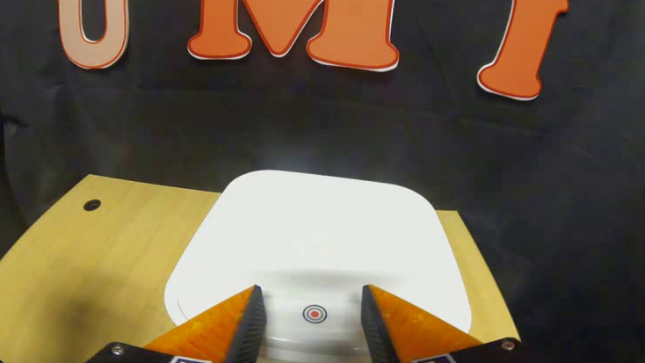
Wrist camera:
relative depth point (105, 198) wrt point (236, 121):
11 centimeters
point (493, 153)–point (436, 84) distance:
22 centimeters
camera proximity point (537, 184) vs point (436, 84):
point (436, 84)
